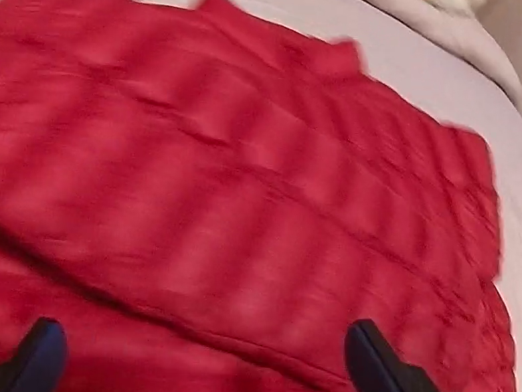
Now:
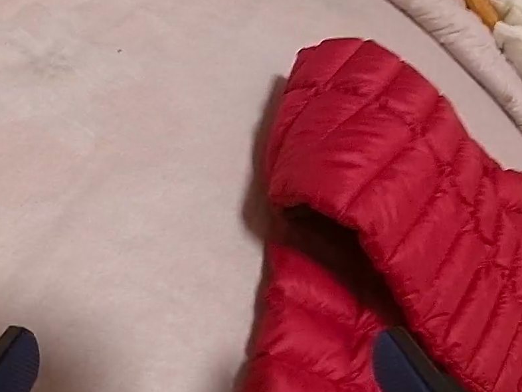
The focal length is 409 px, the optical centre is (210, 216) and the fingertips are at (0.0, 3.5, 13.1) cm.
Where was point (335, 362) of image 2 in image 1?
[1, 334]
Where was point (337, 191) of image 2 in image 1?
out of view
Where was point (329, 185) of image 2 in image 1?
out of view
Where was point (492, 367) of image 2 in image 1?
[272, 312]
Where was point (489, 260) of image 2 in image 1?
[231, 166]
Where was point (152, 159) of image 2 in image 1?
out of view
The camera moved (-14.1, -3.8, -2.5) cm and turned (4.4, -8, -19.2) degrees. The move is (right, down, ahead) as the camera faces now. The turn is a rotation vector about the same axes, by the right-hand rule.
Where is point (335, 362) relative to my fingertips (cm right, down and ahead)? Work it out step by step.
Match in image 1: (1, 334)
Lens distortion: too large to triangulate
Depth: about 18.7 cm
Right of the camera: about 6.2 cm
Down from the camera: about 7.2 cm
From the fingertips = (right, down, depth) - fingertips = (6.2, 7.2, 18.7) - (0.0, 3.5, 13.1) = (6.2, 3.7, 5.6) cm
Between the fingers? no
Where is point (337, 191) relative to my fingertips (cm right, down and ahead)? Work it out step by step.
Match in image 1: out of view, so can't triangulate
Depth: about 18.4 cm
Right of the camera: about 5.9 cm
Down from the camera: about -1.2 cm
From the fingertips = (right, down, depth) - fingertips = (5.9, -1.2, 18.4) - (0.0, 3.5, 13.1) = (5.9, -4.7, 5.3) cm
Between the fingers? no
